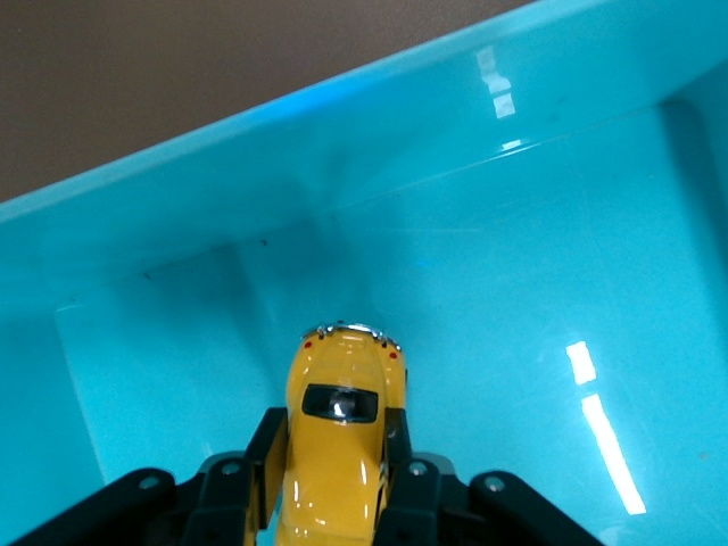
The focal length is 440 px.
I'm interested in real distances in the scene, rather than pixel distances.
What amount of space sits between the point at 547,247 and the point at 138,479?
0.159 metres

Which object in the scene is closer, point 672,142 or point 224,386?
point 672,142

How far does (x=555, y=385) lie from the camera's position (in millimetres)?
180

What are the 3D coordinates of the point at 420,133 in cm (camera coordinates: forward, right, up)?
(15.1, 1.8, 4.9)

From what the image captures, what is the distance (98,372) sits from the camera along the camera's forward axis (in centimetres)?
20.9

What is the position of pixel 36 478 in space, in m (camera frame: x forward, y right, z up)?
(0.183, -0.138, -0.085)

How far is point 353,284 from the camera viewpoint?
18.9cm

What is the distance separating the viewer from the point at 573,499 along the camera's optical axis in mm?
182

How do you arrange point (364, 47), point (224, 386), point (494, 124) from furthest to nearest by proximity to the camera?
point (224, 386)
point (364, 47)
point (494, 124)

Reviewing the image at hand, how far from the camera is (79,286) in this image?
0.202 metres

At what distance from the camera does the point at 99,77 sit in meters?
0.198

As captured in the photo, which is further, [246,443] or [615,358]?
[246,443]

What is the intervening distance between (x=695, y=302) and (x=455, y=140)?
11.3 cm

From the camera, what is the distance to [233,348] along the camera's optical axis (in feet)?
0.652

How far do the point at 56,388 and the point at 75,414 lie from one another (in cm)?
1.6

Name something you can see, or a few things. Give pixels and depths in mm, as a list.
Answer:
- car (334,438): 147 mm

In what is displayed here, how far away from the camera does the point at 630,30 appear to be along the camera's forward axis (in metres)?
0.123

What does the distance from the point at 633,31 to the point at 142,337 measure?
8.69 inches
